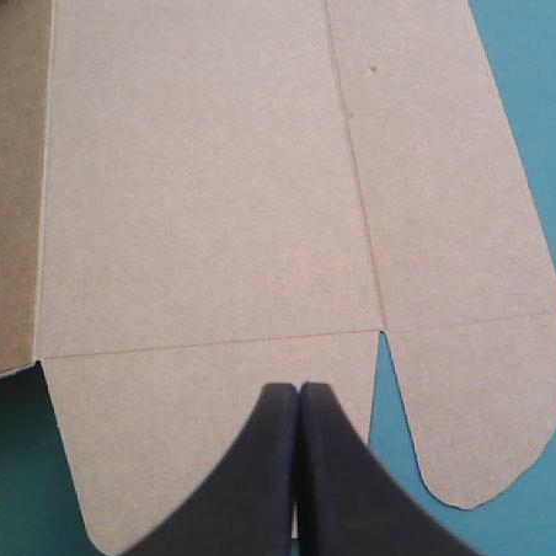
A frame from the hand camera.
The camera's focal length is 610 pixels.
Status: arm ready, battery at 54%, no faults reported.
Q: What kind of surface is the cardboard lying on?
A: It is lying on a plain blue-green surface.
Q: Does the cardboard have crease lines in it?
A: Yes, it does
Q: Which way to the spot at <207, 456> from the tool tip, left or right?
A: Left.
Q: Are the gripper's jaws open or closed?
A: Closed, or nearly so
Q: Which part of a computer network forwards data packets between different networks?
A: A router
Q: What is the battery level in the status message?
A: The battery is at 54%.
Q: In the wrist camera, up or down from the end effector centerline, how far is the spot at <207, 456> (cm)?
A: Down: 11.3 cm.
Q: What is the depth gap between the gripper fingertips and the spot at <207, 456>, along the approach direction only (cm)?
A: 13.4 cm.
